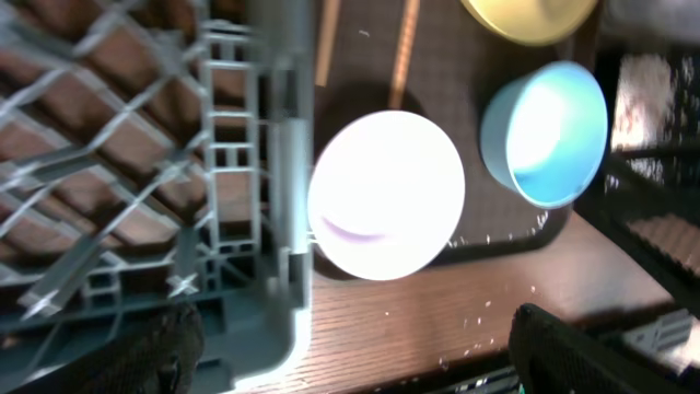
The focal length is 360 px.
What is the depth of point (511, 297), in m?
0.39
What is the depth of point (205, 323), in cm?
22.3
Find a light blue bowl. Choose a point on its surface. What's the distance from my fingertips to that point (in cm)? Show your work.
Where the fingertips would meet: pixel (348, 323), depth ≈ 9.5 cm
Light blue bowl: pixel (545, 116), depth ≈ 34.4 cm
Ahead = object depth − fingertip depth = 34.4 − 9.5 = 24.9 cm
Right of the fingertips ≈ 18.9 cm
Down from the fingertips ≈ -11.3 cm
Total distance = √(ahead² + right² + down²) = √(24.9² + 18.9² + (-11.3)²) = 33.2 cm
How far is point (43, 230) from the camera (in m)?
0.21
